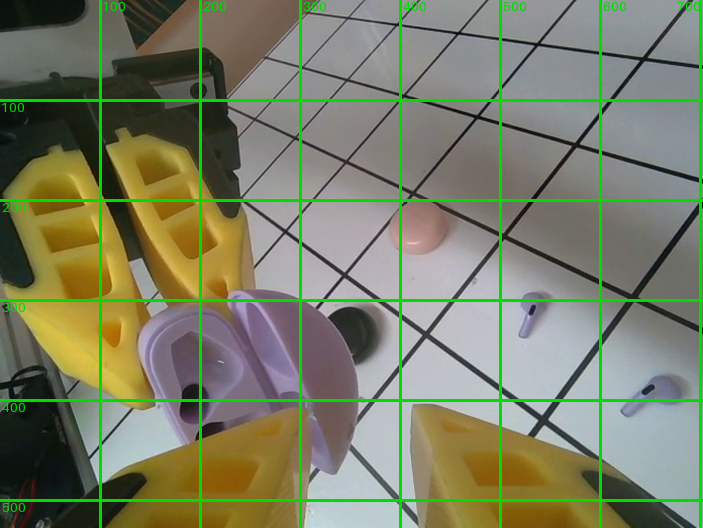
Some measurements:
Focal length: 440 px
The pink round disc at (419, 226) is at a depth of 0.364 meters.
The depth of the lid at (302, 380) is 0.090 meters.
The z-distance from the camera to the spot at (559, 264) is 0.315 meters.
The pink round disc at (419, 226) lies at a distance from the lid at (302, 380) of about 0.289 meters.
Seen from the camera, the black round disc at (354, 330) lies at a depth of 0.347 meters.
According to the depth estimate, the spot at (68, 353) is 0.098 meters from the camera.
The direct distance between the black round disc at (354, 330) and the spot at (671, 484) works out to 0.216 meters.
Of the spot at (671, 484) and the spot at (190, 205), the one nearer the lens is the spot at (190, 205).
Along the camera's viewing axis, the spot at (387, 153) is 0.449 meters out.
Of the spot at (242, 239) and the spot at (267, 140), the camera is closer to the spot at (242, 239).
